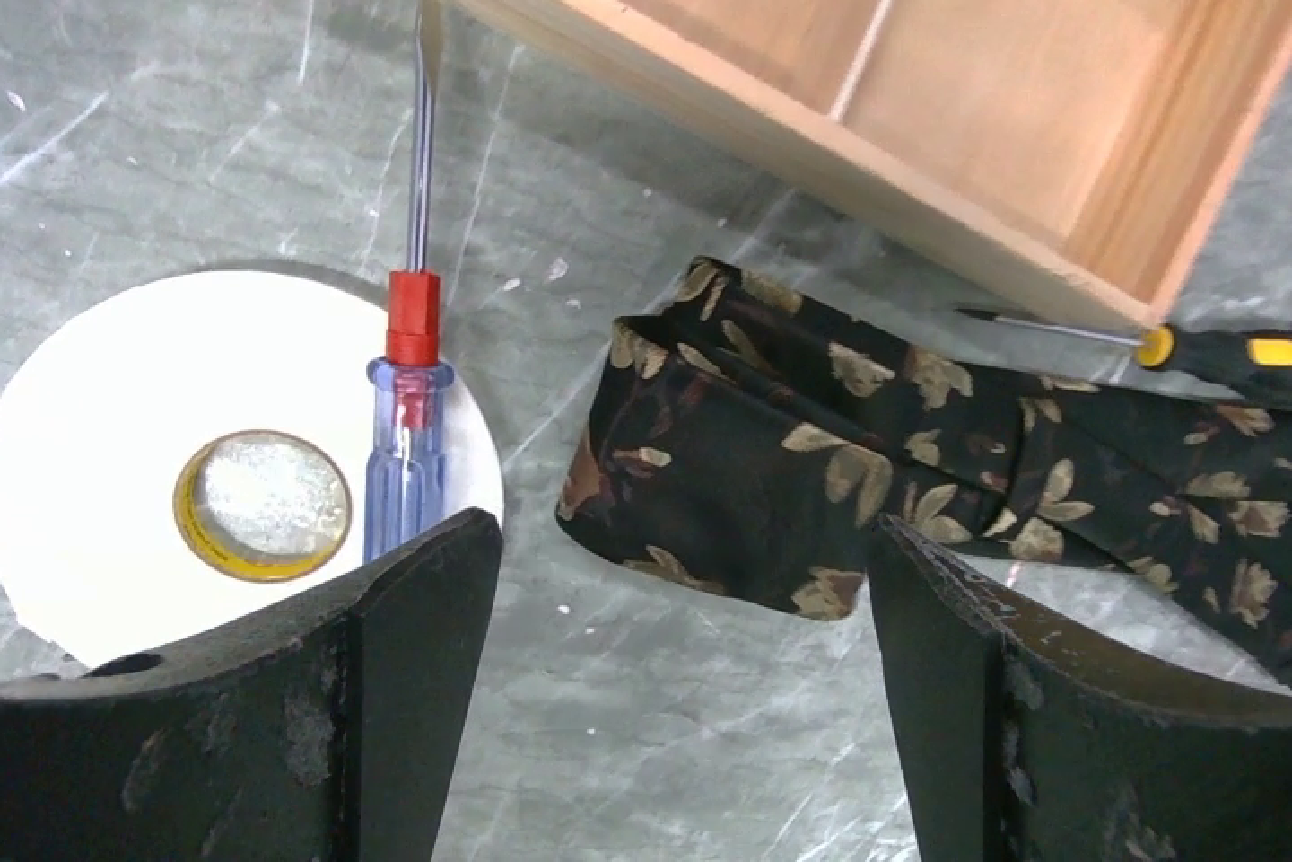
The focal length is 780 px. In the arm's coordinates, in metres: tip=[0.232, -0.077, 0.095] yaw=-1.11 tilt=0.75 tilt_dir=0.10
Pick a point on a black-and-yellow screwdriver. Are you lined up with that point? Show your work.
Black-and-yellow screwdriver: at (1276, 367)
Going straight down, the gripper lands at: (643, 485)
Offset right in the picture ≈ 0.228 m
Offset up in the picture ≈ 0.019 m
Picture right, in the arm's axes = (cos(yaw), sin(yaw)) = (cos(-1.11), sin(-1.11)) = (0.445, -0.896)
Picture up, in the arm's axes = (-sin(yaw), cos(yaw)) = (0.896, 0.445)
Move = offset right × picture right + offset up × picture up = 0.228 × (0.445, -0.896) + 0.019 × (0.896, 0.445) = (0.118, -0.196) m
Target = tip + move = (0.232, -0.077) + (0.118, -0.196) = (0.350, -0.273) m
Distance to move = √(0.118² + (-0.196)²) = 0.229 m
Lined up (within 0.02 m)? 0.229 ≥ 0.02, so no
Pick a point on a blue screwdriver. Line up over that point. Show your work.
Blue screwdriver: at (410, 376)
Going straight down, the gripper lands at: (643, 485)
Offset right in the picture ≈ -0.051 m
Offset up in the picture ≈ 0.024 m
Picture right, in the arm's axes = (cos(yaw), sin(yaw)) = (cos(-1.11), sin(-1.11)) = (0.445, -0.896)
Picture up, in the arm's axes = (-sin(yaw), cos(yaw)) = (0.896, 0.445)
Move = offset right × picture right + offset up × picture up = -0.051 × (0.445, -0.896) + 0.024 × (0.896, 0.445) = (-0.001, 0.056) m
Target = tip + move = (0.232, -0.077) + (-0.001, 0.056) = (0.231, -0.021) m
Distance to move = √((-0.001)² + 0.056²) = 0.056 m
Lined up already (within 0.02 m)? 0.056 ≥ 0.02, so no
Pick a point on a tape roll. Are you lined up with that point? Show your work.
Tape roll: at (173, 489)
Going straight down, the gripper lands at: (643, 485)
Offset right in the picture ≈ -0.110 m
Offset up in the picture ≈ -0.006 m
Picture right, in the arm's axes = (cos(yaw), sin(yaw)) = (cos(-1.11), sin(-1.11)) = (0.445, -0.896)
Picture up, in the arm's axes = (-sin(yaw), cos(yaw)) = (0.896, 0.445)
Move = offset right × picture right + offset up × picture up = -0.110 × (0.445, -0.896) + (-0.006) × (0.896, 0.445) = (-0.054, 0.096) m
Target = tip + move = (0.232, -0.077) + (-0.054, 0.096) = (0.178, 0.019) m
Distance to move = √((-0.054)² + 0.096²) = 0.110 m
Lined up (within 0.02 m)? 0.110 ≥ 0.02, so no
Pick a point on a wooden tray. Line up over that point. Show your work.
Wooden tray: at (1023, 130)
Going straight down, the gripper lands at: (643, 485)
Offset right in the picture ≈ 0.132 m
Offset up in the picture ≈ 0.094 m
Picture right, in the arm's axes = (cos(yaw), sin(yaw)) = (cos(-1.11), sin(-1.11)) = (0.445, -0.896)
Picture up, in the arm's axes = (-sin(yaw), cos(yaw)) = (0.896, 0.445)
Move = offset right × picture right + offset up × picture up = 0.132 × (0.445, -0.896) + 0.094 × (0.896, 0.445) = (0.143, -0.076) m
Target = tip + move = (0.232, -0.077) + (0.143, -0.076) = (0.375, -0.153) m
Distance to move = √(0.143² + (-0.076)²) = 0.162 m
Lined up already (within 0.02 m)? 0.162 ≥ 0.02, so no
